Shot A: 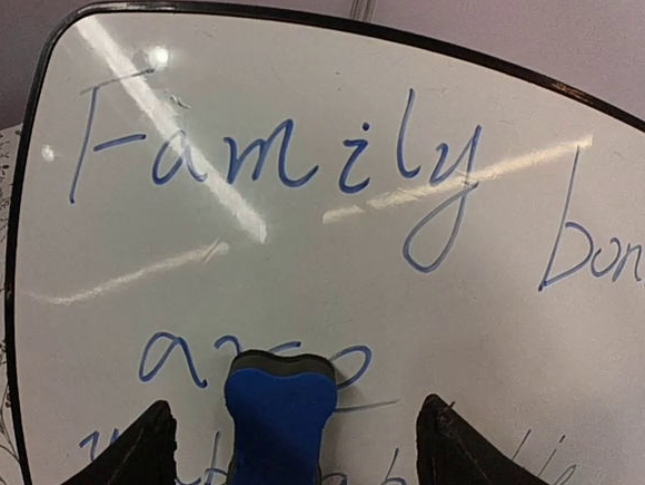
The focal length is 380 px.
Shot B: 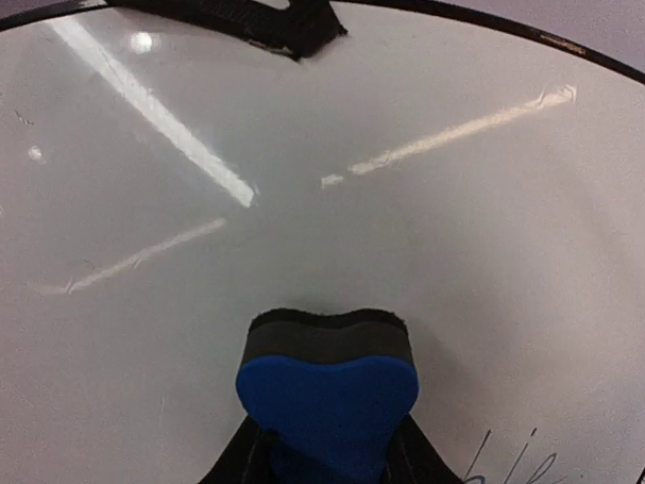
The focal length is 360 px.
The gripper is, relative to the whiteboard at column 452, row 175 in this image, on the left.
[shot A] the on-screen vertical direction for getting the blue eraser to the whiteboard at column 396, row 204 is up
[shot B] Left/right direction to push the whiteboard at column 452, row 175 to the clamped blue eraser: left.
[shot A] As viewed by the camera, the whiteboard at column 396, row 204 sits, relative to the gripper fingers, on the right.
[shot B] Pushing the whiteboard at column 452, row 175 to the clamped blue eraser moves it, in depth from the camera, closer
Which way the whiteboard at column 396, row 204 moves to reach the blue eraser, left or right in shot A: left.
